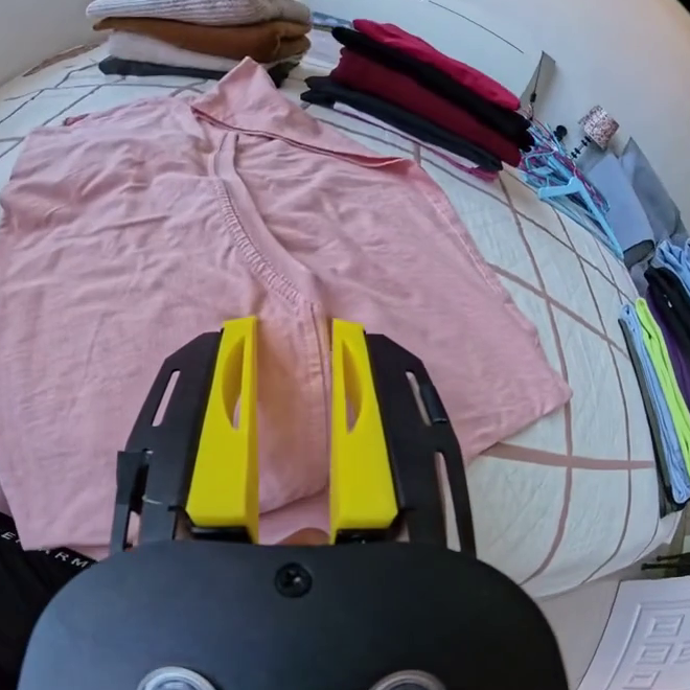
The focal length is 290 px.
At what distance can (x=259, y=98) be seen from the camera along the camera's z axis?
1.033 feet

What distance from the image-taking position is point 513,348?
0.893 ft

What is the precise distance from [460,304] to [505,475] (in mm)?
155

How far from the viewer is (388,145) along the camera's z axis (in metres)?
0.392

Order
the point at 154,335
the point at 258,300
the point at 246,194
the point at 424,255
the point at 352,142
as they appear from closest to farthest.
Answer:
the point at 154,335 < the point at 258,300 < the point at 246,194 < the point at 424,255 < the point at 352,142

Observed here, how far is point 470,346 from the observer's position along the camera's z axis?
0.249m

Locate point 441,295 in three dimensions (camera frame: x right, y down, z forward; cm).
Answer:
(8.9, -4.5, 26.2)

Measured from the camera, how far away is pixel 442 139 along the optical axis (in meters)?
0.410

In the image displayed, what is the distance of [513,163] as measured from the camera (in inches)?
15.74

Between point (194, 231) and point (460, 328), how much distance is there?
0.235 metres

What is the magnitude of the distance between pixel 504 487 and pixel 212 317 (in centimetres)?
25.8

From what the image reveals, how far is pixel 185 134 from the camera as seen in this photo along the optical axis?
0.253 metres

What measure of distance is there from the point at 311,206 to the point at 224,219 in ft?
0.271

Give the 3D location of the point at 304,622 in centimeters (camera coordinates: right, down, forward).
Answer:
(-0.5, 4.7, 3.5)

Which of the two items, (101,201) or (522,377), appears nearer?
(101,201)

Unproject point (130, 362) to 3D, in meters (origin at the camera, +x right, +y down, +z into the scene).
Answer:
(-0.128, 0.009, 0.145)

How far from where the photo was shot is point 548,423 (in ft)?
0.823

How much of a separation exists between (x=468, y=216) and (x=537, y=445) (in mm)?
292

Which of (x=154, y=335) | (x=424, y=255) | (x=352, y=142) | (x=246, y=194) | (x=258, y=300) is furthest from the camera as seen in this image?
(x=352, y=142)

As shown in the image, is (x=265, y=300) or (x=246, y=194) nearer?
(x=265, y=300)

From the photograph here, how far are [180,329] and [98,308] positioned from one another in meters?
0.063

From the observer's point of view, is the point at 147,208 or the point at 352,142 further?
the point at 352,142

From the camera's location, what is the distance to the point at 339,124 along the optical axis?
381mm
